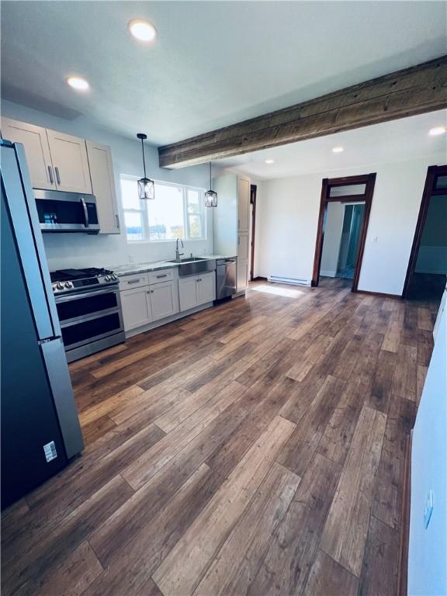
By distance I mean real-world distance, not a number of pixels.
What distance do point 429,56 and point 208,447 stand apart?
3408mm

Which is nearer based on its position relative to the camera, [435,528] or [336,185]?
[435,528]

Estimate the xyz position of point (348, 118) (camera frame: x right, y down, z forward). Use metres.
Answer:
(1.19, -1.72, 2.22)

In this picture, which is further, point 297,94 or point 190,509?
point 297,94

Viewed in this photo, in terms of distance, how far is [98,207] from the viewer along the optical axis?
9.48 ft

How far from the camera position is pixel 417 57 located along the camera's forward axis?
70.6 inches

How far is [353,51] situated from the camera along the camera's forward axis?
5.65 ft

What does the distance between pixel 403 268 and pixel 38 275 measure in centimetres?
603

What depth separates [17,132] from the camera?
2.21 m

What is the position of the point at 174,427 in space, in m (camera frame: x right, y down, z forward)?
(-0.39, 1.03, 1.84)

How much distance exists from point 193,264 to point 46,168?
218 centimetres

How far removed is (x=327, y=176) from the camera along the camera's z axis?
5.45 meters

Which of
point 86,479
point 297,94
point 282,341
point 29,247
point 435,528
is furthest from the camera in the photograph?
point 282,341

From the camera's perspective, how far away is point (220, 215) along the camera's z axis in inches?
195

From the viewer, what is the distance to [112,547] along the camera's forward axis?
1.14 m

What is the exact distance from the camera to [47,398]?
1.37m

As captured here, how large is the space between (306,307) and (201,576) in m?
4.05

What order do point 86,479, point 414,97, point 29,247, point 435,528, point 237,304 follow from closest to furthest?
point 435,528 → point 29,247 → point 86,479 → point 414,97 → point 237,304

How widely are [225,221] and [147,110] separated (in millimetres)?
2545

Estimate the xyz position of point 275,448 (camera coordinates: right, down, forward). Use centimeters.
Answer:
(38, 108, 167)

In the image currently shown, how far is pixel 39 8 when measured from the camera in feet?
4.58

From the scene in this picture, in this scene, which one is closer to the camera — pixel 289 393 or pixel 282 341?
pixel 289 393

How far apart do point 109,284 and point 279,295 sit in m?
3.72
